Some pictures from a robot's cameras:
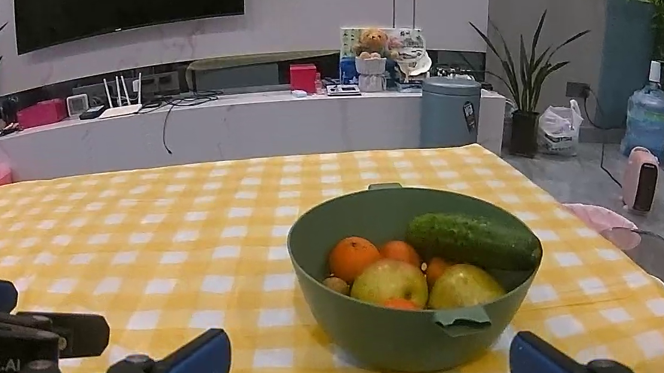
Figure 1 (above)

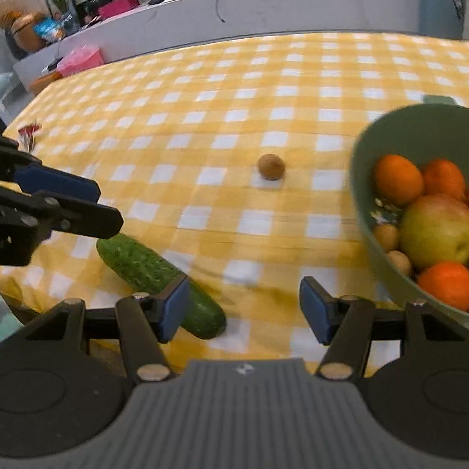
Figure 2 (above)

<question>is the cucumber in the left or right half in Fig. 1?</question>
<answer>Right.</answer>
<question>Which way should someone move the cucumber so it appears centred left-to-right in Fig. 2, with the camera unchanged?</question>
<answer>Right.</answer>
